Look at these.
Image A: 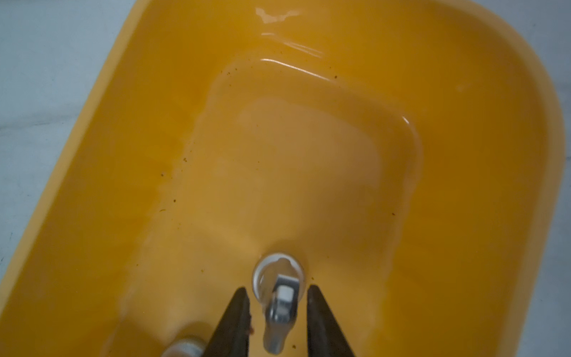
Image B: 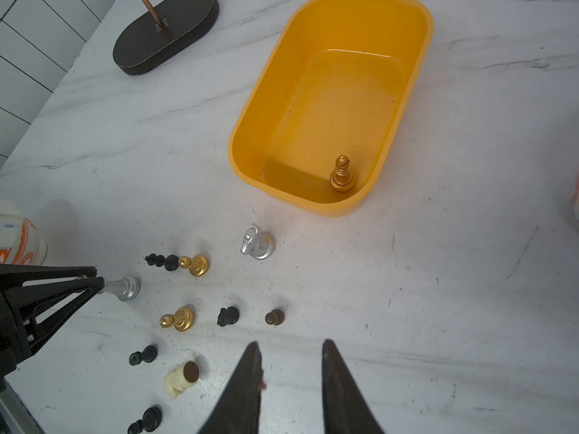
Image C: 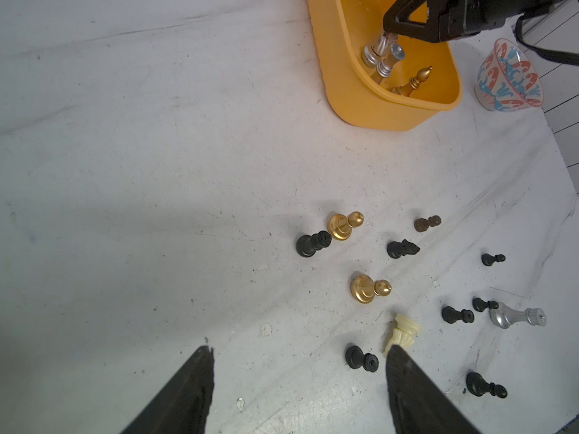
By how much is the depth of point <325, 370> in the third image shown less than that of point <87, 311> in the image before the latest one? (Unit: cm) 12.4
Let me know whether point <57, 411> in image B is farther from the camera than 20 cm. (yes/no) yes
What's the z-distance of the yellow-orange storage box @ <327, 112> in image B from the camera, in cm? 32.3
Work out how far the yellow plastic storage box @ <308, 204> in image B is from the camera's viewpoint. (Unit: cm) 22.6
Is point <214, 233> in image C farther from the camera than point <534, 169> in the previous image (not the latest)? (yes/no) no
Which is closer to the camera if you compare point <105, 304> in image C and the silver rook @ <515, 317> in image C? point <105, 304> in image C
